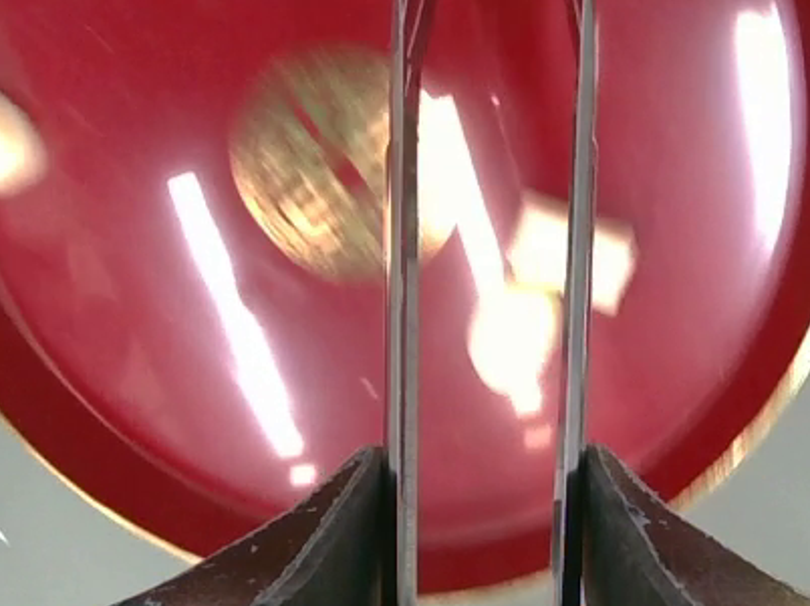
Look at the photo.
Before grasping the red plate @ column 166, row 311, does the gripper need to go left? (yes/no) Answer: Yes.
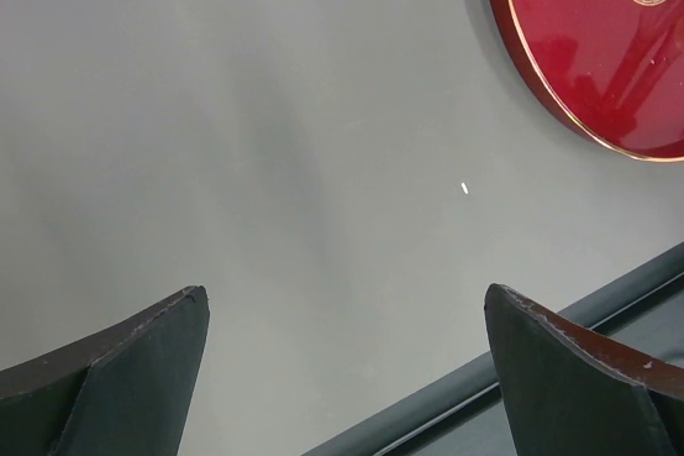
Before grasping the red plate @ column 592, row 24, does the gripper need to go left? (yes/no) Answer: No.
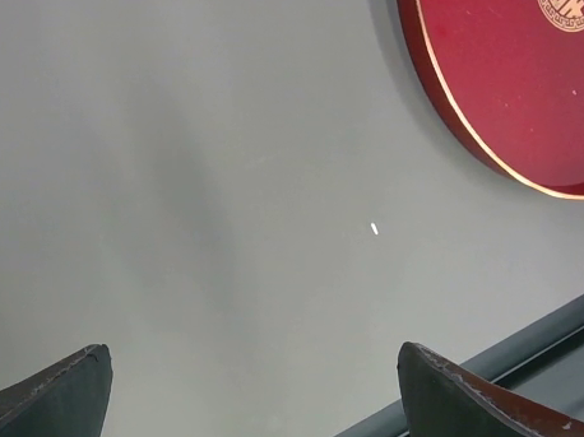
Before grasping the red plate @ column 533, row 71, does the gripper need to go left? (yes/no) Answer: No.
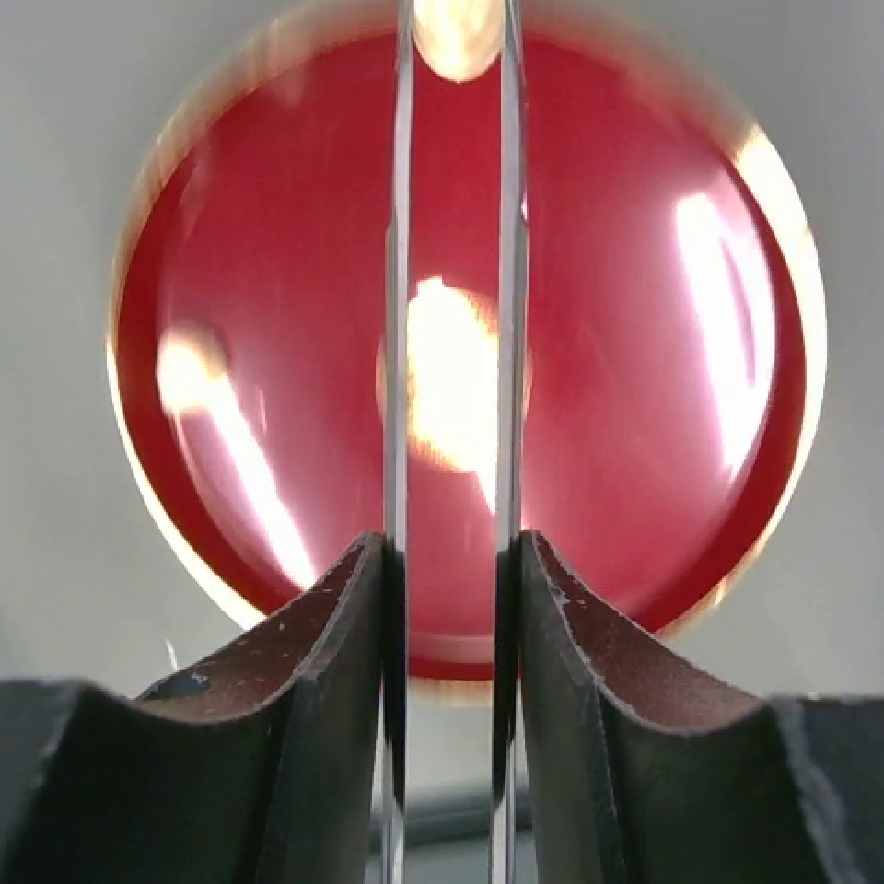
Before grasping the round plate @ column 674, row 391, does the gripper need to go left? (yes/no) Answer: No.
